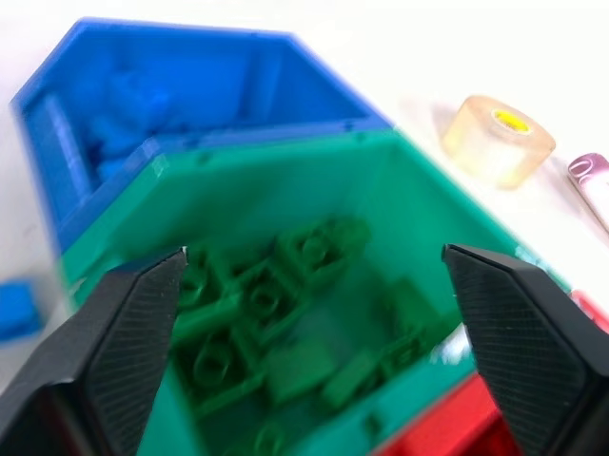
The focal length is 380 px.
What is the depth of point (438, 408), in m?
0.120
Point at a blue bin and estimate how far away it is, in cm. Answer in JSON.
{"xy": [124, 94], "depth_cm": 20.9}
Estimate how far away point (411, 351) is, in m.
0.189
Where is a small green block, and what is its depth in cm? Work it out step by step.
Position in the image: (354, 377)
Opposite edges: (325, 403), (376, 357)
Span in pixels = √((376 - 325)² + (403 - 357)²) = 69 px
Actual span ≈ 3.3 cm
Depth = focal length × actual span / span in pixels = 380 × 3.3 / 69 = 18.2 cm
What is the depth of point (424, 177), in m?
0.212
